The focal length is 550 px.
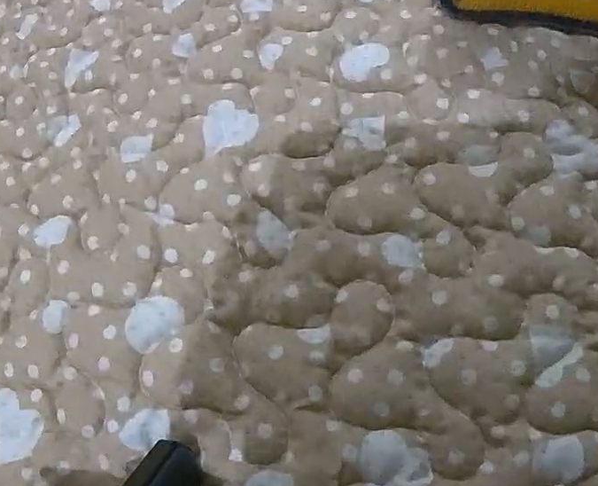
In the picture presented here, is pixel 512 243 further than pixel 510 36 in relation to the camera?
No

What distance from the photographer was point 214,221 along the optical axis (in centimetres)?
13.9

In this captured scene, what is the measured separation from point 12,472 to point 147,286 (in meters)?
0.061

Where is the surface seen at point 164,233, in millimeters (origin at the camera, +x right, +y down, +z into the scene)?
(-35, -3, 139)

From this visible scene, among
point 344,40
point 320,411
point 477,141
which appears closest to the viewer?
point 320,411

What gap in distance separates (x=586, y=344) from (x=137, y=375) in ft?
0.355

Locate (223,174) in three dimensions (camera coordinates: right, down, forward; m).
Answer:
(-0.020, -0.018, 0.144)

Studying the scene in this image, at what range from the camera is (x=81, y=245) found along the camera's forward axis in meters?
0.140

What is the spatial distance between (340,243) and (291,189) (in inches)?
0.78

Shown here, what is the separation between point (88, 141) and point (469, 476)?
13.9 centimetres

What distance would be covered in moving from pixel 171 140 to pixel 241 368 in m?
0.068

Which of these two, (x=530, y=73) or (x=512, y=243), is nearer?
(x=512, y=243)

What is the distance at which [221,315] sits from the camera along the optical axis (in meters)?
0.129

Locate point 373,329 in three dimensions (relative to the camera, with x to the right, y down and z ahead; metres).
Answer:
(0.017, 0.020, 0.124)

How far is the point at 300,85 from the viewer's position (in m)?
0.154

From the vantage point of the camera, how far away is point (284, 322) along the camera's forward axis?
12.6 cm

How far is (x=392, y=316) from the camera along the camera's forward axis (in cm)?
12.4

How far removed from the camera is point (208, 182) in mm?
144

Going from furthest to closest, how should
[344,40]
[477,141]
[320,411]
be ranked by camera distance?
[344,40]
[477,141]
[320,411]

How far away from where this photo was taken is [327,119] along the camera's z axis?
0.148m

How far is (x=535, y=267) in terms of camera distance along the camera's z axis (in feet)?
0.406

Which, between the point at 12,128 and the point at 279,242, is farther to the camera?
the point at 12,128

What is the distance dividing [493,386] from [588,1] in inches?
4.77
